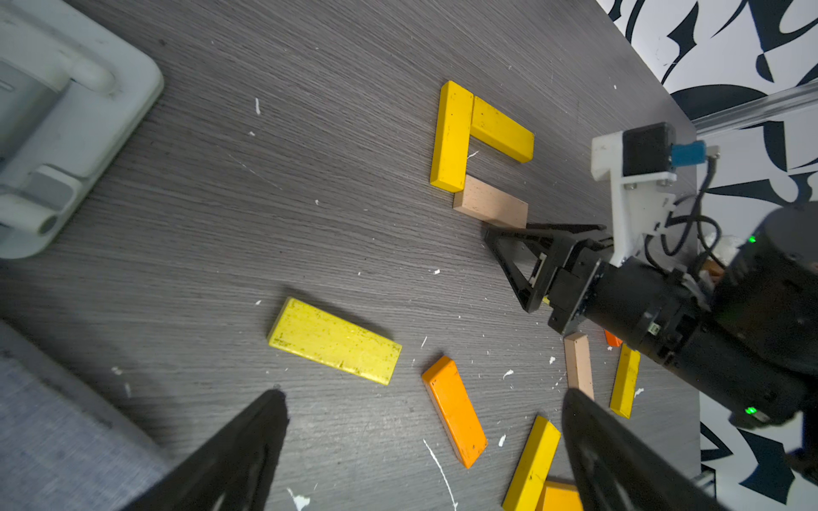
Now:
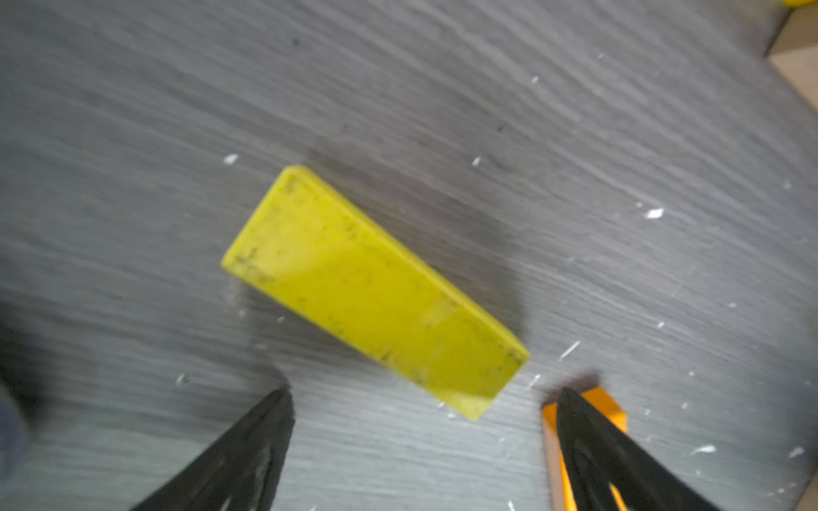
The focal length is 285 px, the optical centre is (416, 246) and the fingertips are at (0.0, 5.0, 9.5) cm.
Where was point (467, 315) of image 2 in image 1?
[370, 335]
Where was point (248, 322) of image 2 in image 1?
[271, 375]
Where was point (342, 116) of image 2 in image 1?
[302, 273]
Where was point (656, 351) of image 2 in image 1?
[462, 330]
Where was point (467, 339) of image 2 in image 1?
[373, 346]
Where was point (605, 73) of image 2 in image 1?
[398, 229]
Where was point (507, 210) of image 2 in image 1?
[377, 288]
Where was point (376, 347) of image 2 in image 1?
[336, 361]
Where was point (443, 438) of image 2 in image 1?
[376, 401]
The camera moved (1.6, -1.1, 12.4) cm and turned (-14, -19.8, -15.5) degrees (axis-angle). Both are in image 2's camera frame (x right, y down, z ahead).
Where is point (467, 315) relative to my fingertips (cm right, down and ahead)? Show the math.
Match in image 1: (370, 335)
Lens distortion: small, but non-square pixels can throw off triangulation
Depth by eye ≈ 8.2 cm
Right of the camera = (x − centre x) × depth ÷ focal length = (467 − 416) × 8.2 ÷ 285 = 1.5 cm
Down from the camera = (y − centre y) × depth ÷ focal length = (315 − 246) × 8.2 ÷ 285 = 2.0 cm
From the fingertips = (right, down, depth) − fingertips = (1.5, 2.0, 8.2) − (0.0, 5.0, 9.5) = (1.5, -3.0, -1.3) cm
Is that point where the fingertips would close? no
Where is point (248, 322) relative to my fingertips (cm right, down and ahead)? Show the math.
Match in image 1: (271, 375)
Lens distortion: small
With the camera's turn undone = (271, 375) rotated by (14, 19.8, 15.5) degrees = (369, 266)
Disparity in x = 369 − 248 = 121 px
Pixels from centre = 369 − 416 = -47 px
Depth = (focal length × move right − pixels from centre × move ahead) ÷ disparity = (285 × 1.6 − (-47) × 12.4) ÷ 121 = (456 − (-582.8)) ÷ 121 = 1038.8 ÷ 121 = 8.6 cm
Right of the camera = (x − centre x) × depth ÷ focal length = (248 − 416) × 8.6 ÷ 285 = -5.1 cm
Down from the camera = (y − centre y) × depth ÷ focal length = (322 − 246) × 8.6 ÷ 285 = 2.3 cm
From the fingertips = (right, down, depth) − fingertips = (-5.1, 2.3, 8.6) − (0.0, 5.0, 9.5) = (-5.1, -2.7, -0.9) cm
Is that point where the fingertips would close? no
